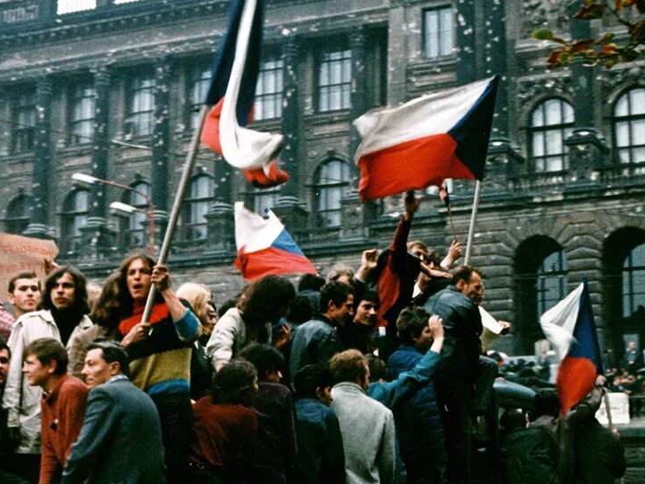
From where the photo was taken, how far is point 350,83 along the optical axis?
167 ft

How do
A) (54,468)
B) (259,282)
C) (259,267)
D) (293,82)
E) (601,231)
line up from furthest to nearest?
(293,82) > (601,231) > (259,267) > (259,282) > (54,468)

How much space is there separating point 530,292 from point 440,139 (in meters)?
31.0

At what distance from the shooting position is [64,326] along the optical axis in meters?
10.1

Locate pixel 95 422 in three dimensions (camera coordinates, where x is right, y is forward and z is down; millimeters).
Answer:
(-1284, 8241, 1018)

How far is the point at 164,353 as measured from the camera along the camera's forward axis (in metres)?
9.32

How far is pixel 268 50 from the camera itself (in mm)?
53434

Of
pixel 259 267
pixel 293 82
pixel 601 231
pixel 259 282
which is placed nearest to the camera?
pixel 259 282

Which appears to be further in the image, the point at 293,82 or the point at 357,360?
the point at 293,82

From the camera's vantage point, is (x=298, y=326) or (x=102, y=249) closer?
(x=298, y=326)

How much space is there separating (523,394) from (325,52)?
40275mm

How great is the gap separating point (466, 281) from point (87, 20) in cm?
4678

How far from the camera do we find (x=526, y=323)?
42.6 meters

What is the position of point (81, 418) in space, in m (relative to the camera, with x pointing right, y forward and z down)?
(-1.43, 8.63, 1.04)

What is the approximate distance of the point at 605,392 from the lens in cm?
1423

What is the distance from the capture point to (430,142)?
12553mm

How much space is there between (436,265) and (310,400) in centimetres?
319

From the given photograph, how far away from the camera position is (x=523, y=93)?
45057 mm

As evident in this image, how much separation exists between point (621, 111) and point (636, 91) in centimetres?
75

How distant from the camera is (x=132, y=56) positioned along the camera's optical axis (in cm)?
5561

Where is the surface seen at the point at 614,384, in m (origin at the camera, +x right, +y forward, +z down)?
(6.47, 32.31, 3.16)

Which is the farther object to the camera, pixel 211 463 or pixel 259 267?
pixel 259 267

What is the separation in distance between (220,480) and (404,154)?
4.42 meters
